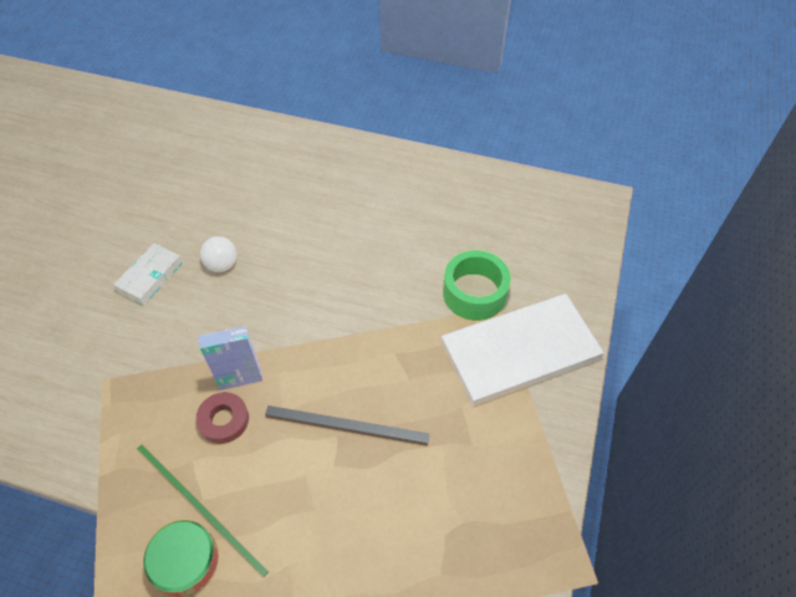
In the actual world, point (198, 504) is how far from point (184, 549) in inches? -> 2.8 inches
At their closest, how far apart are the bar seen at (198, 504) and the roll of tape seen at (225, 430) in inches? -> 2.5 inches
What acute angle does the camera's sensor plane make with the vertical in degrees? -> 56°
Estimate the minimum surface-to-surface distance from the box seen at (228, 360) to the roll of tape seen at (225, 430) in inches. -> 0.5 inches
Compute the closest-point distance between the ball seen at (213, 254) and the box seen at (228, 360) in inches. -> 7.1 inches
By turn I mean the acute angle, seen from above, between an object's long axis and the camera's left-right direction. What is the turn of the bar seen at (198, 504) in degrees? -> 41°
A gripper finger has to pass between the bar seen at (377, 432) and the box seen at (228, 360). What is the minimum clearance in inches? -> 1.8 inches
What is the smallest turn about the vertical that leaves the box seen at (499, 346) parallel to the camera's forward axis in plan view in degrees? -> 69°
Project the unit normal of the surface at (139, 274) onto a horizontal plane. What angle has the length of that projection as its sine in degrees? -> 0°
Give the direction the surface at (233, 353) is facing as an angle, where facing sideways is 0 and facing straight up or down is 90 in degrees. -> 0°
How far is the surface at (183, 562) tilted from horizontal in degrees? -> 0°
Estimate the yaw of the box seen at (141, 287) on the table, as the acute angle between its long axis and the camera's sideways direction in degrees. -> 61°
